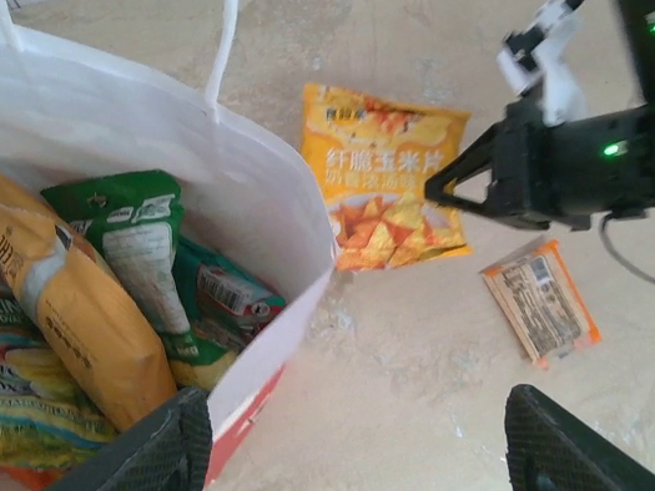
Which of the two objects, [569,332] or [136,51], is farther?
[136,51]

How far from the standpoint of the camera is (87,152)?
0.782 feet

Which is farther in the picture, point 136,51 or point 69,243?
point 136,51

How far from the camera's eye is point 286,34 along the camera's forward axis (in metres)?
0.496

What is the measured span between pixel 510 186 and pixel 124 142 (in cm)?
20.0

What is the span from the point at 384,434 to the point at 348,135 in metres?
0.241

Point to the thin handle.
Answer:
(228,19)

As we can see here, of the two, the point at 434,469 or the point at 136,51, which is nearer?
the point at 434,469

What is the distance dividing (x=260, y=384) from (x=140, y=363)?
0.069m

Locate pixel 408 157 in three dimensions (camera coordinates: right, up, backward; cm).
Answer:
(6.3, 6.8, -37.2)

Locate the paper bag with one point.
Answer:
(275, 185)

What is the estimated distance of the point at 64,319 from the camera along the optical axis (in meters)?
0.226

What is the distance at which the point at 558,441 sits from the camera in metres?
0.072

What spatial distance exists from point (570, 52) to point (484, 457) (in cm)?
44.0

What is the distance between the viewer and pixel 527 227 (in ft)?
1.018

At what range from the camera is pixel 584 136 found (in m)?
0.263

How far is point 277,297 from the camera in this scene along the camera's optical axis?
0.307m

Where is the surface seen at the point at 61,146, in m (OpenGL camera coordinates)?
(-0.128, 0.048, -0.238)

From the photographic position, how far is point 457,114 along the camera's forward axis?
0.379 meters
